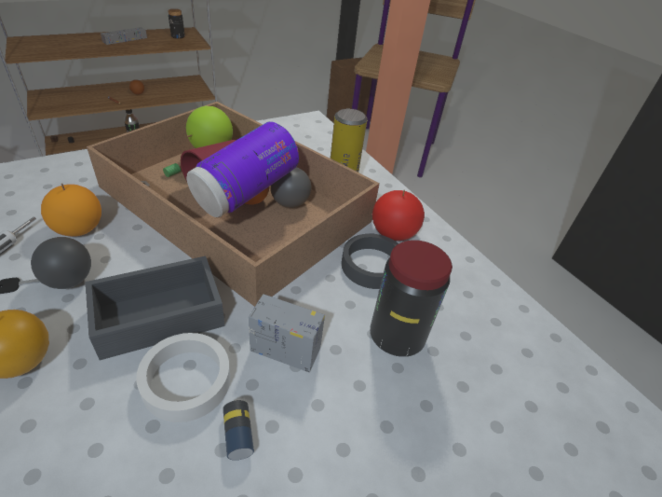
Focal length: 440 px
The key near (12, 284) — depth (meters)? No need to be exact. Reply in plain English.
The distance from the camera to the key near (12, 284) comes out to 0.55m.
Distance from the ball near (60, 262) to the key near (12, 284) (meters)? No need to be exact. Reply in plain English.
The vector from the key near (12, 284) to the ball near (60, 262) has a length of 0.10m.
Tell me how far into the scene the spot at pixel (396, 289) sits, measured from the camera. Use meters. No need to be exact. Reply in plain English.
From where the picture was taken, the spot at pixel (396, 289) is about 0.46m away.
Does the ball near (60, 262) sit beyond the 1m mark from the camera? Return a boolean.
False
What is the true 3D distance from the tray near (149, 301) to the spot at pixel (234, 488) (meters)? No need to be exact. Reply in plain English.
Straight-line distance, the tray near (149, 301) to the spot at pixel (234, 488): 0.26m.
